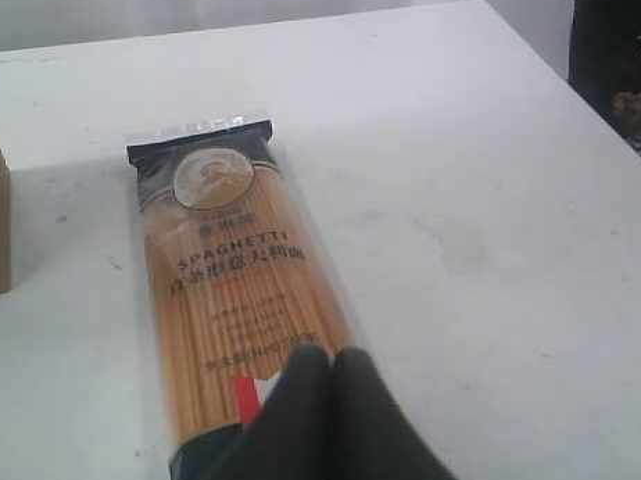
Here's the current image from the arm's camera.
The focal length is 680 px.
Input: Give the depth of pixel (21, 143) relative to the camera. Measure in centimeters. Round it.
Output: 54 centimeters
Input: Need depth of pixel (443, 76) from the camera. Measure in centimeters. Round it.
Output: 57 centimeters
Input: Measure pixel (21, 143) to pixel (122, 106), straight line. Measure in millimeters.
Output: 85 millimeters
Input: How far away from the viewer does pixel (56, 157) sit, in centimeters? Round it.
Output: 51 centimeters
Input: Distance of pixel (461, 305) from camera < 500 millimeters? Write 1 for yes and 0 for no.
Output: 1
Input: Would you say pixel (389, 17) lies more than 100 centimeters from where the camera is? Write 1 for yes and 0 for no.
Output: 0
